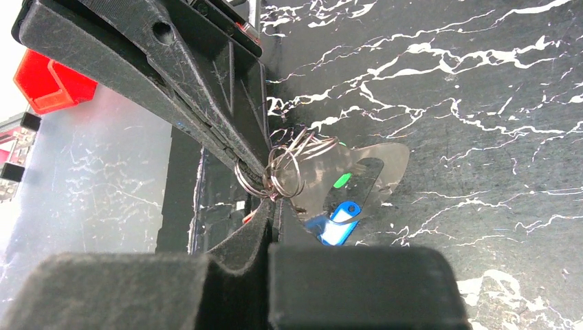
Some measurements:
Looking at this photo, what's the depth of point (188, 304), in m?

0.031 m

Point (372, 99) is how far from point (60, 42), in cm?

24.5 cm

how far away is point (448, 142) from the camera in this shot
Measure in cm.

24.9 cm

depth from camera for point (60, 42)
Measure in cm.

12.3 cm

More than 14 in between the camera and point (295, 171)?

no

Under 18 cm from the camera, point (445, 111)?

no

